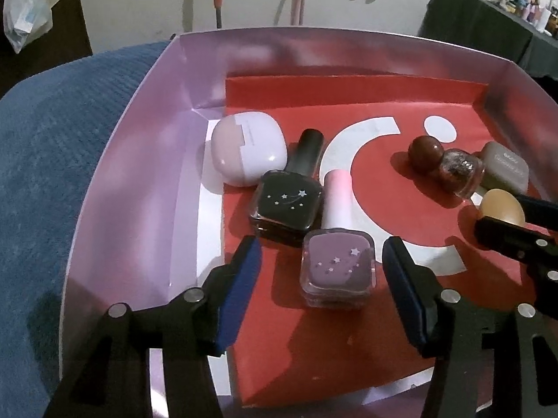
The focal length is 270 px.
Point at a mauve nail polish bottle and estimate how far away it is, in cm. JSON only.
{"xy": [337, 271], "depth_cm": 11.5}
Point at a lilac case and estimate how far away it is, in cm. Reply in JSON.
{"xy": [248, 154], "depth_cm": 15.0}
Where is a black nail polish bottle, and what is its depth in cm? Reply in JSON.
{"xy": [287, 200], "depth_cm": 13.7}
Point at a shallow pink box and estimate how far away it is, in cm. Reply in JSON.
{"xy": [115, 174], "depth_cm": 8.8}
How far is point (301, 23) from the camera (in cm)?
118.6
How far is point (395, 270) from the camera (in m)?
0.093
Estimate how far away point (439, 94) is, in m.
0.237
